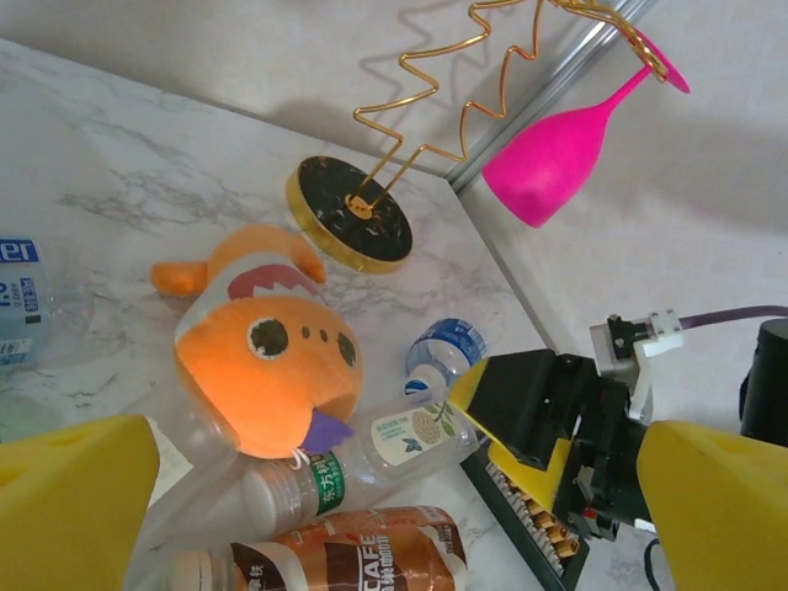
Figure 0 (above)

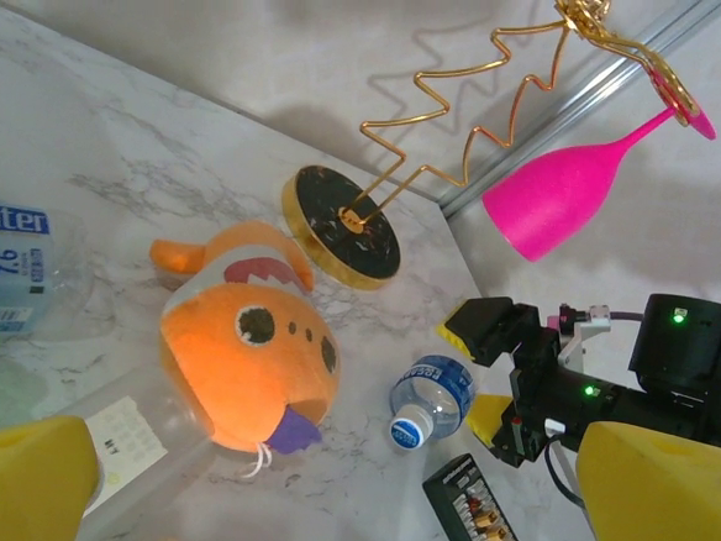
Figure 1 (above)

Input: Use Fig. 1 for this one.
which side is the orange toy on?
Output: left
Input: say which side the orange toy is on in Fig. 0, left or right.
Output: left
